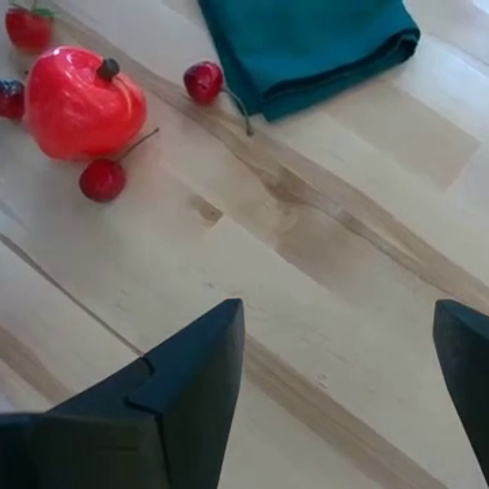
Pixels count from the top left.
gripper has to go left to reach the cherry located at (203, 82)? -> yes
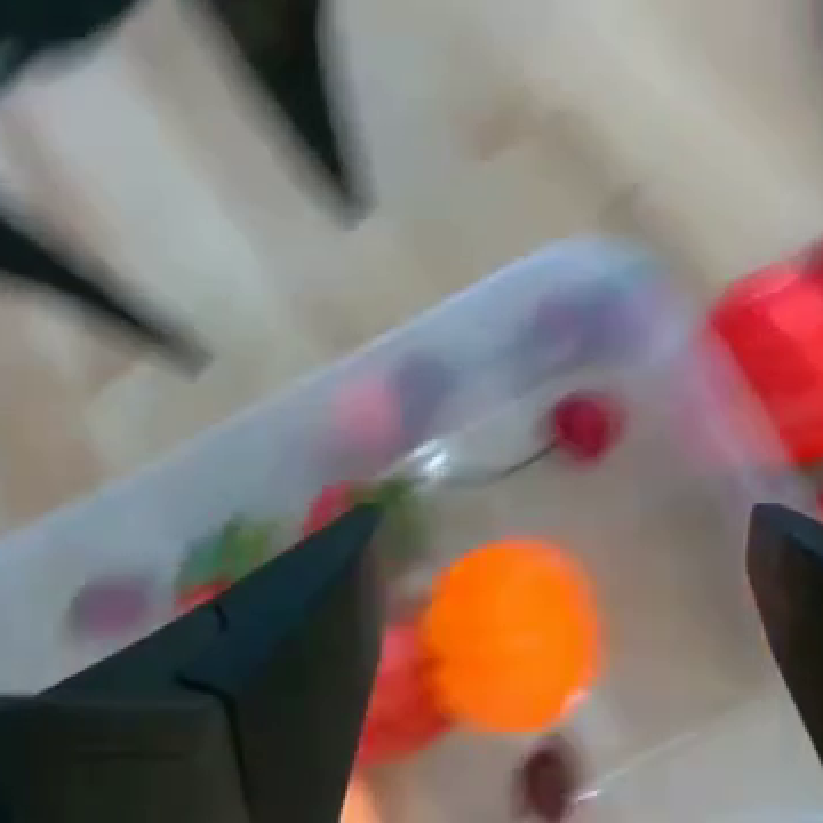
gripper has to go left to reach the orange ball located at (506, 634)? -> yes
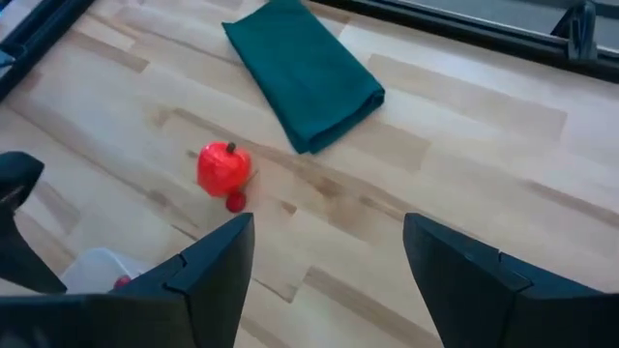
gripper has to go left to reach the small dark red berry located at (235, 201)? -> yes
